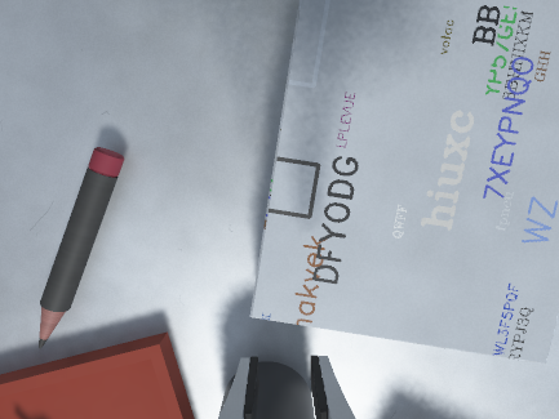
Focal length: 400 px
> Tell me if the tray at 78,404 is nearer to the camera than 0.08 meters. Return a boolean.
false
> Need depth of the box at 431,156 from the camera.
0.147 meters
> How long would a straight line from the cylinder at 282,409 to the marker at 79,237 be?
0.115 meters
> Tell me: the cylinder at 282,409 or pixel 211,297, which is nearer the camera?
the cylinder at 282,409
> Say the depth of the marker at 79,237.
0.180 meters
> From where the camera stands, is pixel 287,164 or pixel 49,280 closer?
pixel 287,164
